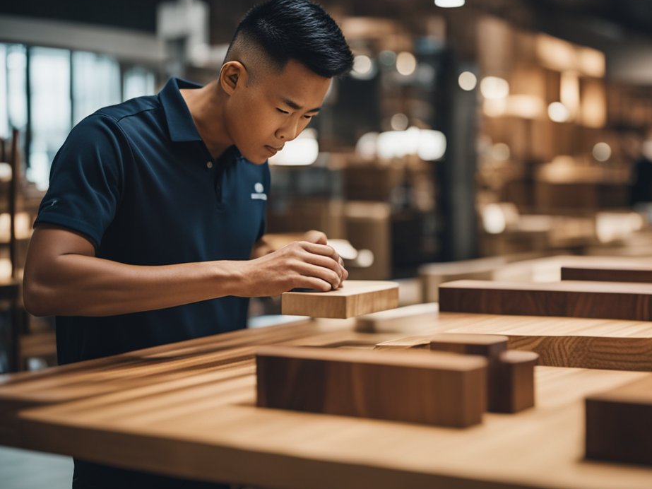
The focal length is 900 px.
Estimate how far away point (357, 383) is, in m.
0.964
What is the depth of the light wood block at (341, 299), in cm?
144.7
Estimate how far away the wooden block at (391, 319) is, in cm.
161.7
